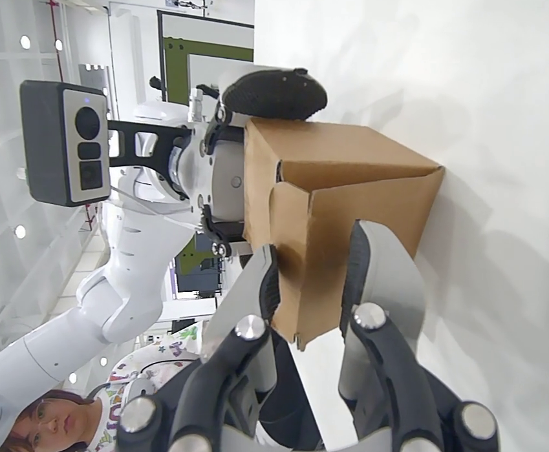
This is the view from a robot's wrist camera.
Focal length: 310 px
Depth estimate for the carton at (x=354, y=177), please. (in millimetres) Approximately 126 mm.
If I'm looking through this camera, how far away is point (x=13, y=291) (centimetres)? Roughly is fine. Point (x=13, y=291) sits about 455 cm away.
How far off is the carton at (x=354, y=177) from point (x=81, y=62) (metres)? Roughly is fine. The distance is about 6.50 m.
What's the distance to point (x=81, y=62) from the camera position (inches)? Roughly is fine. Point (x=81, y=62) sits about 206 in away.
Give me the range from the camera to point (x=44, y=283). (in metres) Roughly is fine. That's 5.12 m.
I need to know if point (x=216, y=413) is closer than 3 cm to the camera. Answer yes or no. no
